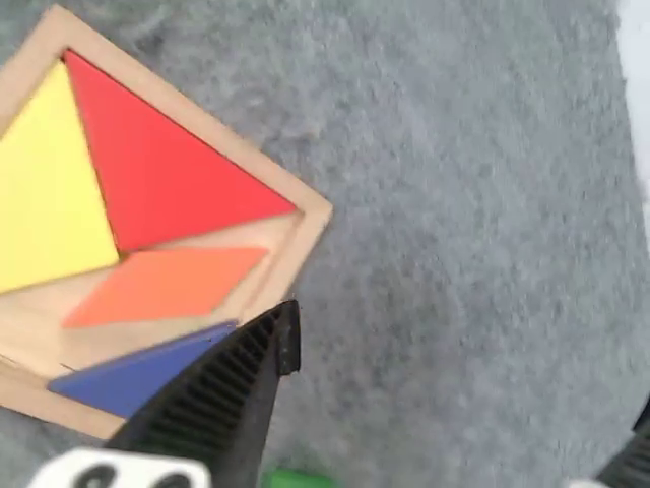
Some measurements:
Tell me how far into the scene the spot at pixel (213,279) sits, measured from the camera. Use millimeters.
182 mm
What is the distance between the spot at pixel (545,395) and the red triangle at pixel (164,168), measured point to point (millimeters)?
261 mm
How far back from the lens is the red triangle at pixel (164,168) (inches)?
6.6 in
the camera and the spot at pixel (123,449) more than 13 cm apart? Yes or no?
no
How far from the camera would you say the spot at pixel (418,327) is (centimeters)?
23.9 cm
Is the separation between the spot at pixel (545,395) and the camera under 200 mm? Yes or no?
no
